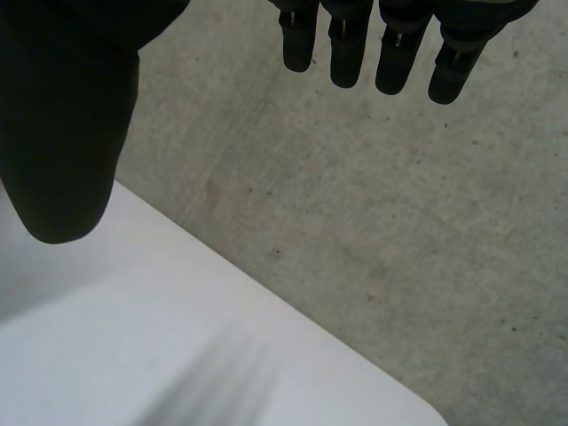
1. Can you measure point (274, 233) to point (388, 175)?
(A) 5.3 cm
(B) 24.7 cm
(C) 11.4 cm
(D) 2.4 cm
(B)
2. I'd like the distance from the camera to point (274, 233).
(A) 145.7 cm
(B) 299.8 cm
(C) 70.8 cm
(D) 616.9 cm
(C)
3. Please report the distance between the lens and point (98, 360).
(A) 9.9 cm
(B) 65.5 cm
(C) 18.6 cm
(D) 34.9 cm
(D)
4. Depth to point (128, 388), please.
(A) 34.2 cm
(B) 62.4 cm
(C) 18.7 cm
(A)
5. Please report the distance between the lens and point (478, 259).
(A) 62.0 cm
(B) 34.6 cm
(A)
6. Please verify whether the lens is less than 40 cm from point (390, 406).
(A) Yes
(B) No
(B)
